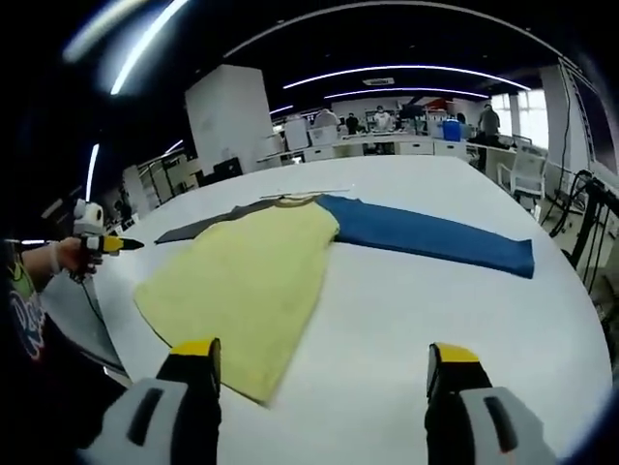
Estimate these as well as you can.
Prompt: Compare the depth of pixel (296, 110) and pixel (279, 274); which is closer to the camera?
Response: Pixel (279, 274).

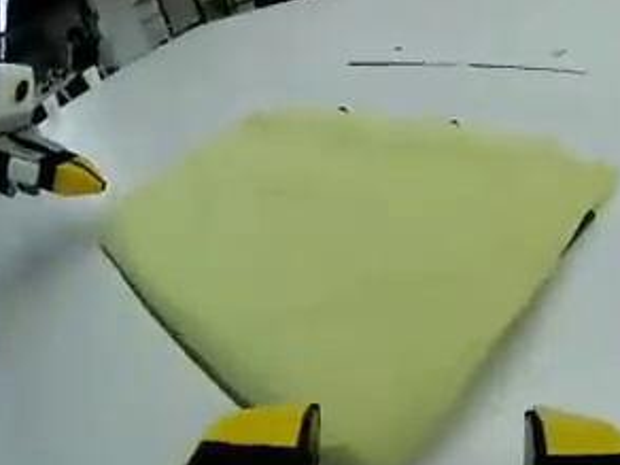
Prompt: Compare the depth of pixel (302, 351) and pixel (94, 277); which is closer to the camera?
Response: Pixel (302, 351).

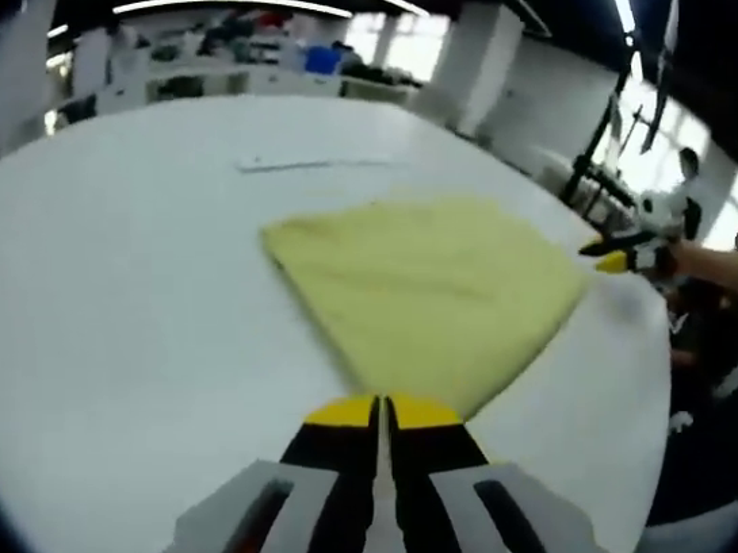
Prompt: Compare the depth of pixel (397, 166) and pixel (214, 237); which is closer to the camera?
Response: Pixel (214, 237).

